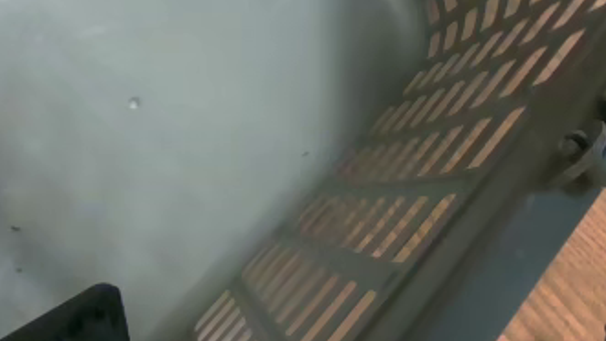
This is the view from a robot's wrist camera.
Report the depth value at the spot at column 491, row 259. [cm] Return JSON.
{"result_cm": 12.8}
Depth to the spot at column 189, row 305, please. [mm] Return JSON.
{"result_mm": 362}
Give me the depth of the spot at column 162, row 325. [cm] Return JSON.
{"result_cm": 36.0}
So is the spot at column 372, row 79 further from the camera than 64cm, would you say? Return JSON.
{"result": false}
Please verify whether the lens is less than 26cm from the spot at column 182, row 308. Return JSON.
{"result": false}
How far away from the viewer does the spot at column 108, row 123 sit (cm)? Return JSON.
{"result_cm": 36.6}
